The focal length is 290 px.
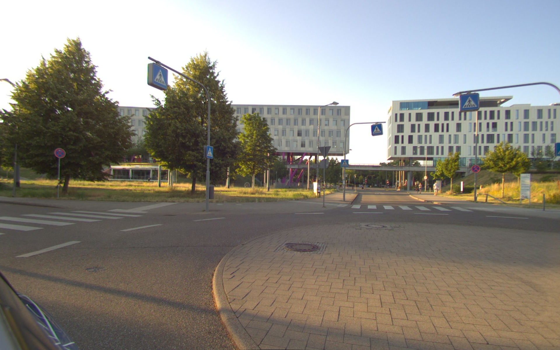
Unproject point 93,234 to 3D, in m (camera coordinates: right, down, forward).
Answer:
(-5.06, 1.64, 8.06)

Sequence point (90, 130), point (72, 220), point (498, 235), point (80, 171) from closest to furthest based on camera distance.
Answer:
point (498, 235) → point (72, 220) → point (90, 130) → point (80, 171)

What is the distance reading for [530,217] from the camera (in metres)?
12.6

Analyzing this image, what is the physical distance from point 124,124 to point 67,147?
4.72 meters

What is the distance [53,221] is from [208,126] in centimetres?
1246

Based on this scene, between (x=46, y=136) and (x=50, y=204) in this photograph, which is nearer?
(x=50, y=204)

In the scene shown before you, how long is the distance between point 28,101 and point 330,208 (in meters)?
19.8

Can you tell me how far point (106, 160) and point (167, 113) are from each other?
19.0 feet

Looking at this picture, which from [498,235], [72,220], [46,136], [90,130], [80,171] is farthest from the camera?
[80,171]

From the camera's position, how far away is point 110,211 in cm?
1441

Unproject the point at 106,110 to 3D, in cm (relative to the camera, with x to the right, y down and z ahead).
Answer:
(-1240, -453, 2130)

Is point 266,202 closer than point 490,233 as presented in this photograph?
No

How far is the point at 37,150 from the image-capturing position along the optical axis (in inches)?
729

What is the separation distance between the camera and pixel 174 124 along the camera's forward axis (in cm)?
1979

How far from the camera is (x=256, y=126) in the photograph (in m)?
30.4

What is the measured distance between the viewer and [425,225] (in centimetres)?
964

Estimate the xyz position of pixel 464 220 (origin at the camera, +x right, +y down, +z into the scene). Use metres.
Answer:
(7.46, 1.78, 11.51)

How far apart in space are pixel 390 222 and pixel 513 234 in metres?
3.64

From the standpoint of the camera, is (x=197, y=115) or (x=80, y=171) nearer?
(x=197, y=115)

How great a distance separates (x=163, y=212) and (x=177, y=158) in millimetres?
7462

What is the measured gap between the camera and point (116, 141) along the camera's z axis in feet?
69.8

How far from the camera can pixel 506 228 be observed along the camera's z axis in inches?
373

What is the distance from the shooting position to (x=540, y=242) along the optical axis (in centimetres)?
707
